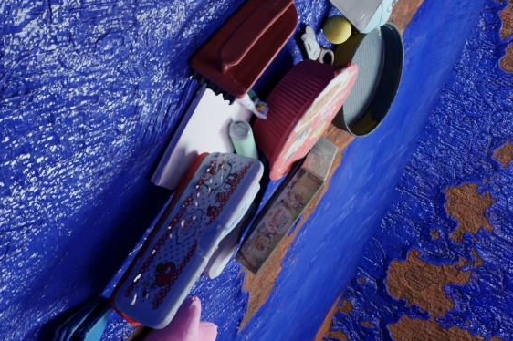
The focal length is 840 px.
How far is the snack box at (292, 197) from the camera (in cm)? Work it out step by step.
Endpoints: (331, 141), (244, 266)
Real span ≈ 22.9 cm
Span in the image = √((331 − 244)² + (266 − 141)²) = 152 px
Distance = focal length × real span / span in the image = 840 × 22.9 / 152 = 126.6 cm
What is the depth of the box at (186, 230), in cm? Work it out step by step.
Endpoints: (242, 155), (131, 322)
Real span ≈ 21.2 cm
Span in the image = √((242 − 131)² + (322 − 155)²) = 201 px
Distance = focal length × real span / span in the image = 840 × 21.2 / 201 = 88.6 cm
